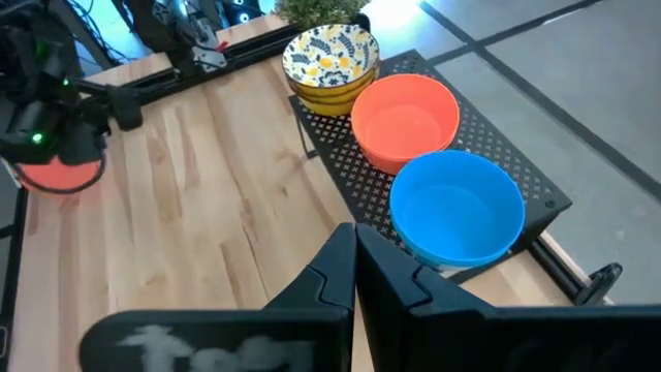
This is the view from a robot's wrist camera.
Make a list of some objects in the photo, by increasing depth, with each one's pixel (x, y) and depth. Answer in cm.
1. blue bowl: [453, 210], 34.8 cm
2. black perforated metal rack: [365, 189], 39.9 cm
3. orange bowl: [399, 119], 42.7 cm
4. yellow patterned bowl: [336, 59], 46.2 cm

